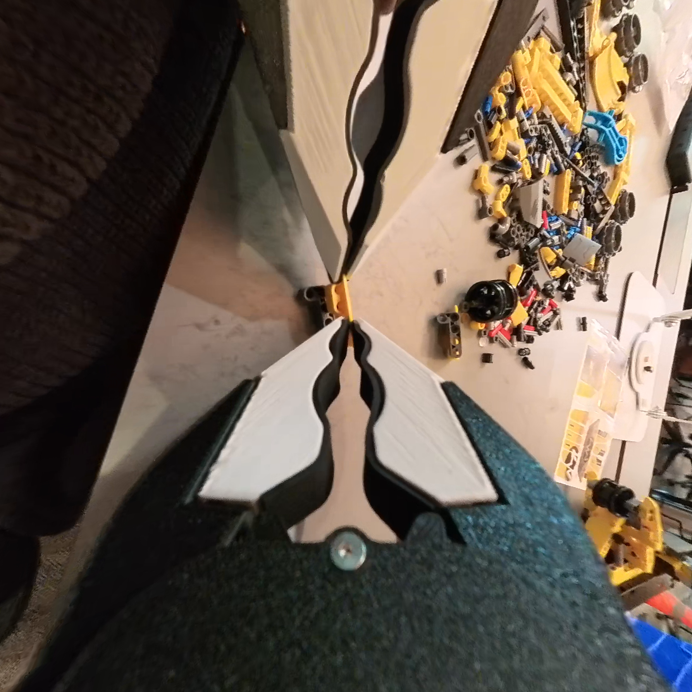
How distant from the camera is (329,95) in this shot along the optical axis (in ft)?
0.319

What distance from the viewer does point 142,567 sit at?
5.4cm

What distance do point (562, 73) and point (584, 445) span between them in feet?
1.250

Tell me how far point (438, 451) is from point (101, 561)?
2.68 inches

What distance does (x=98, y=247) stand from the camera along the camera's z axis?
0.118 metres

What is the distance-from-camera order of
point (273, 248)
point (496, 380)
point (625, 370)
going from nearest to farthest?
point (273, 248) → point (496, 380) → point (625, 370)

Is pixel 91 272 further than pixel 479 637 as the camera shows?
Yes

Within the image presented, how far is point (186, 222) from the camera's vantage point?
13.6 centimetres

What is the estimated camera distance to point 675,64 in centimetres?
38.5

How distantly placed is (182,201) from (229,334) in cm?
6.0

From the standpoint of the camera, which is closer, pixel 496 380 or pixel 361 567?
pixel 361 567

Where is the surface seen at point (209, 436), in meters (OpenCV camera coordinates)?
(-0.034, 0.023, 0.078)

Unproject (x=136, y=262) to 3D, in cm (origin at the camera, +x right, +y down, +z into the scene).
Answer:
(-8.4, -3.3, 12.8)

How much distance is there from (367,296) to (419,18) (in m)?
0.117

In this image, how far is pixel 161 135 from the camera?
0.405ft

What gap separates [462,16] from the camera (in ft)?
0.303

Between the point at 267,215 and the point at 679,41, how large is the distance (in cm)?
56.2

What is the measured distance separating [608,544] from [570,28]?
475 millimetres

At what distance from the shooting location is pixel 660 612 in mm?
3018

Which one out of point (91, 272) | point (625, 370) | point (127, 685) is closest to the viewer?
point (127, 685)

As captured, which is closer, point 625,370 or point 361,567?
point 361,567

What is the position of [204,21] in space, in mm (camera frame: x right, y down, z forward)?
(-55, -128, 127)

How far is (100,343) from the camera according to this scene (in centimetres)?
12.8
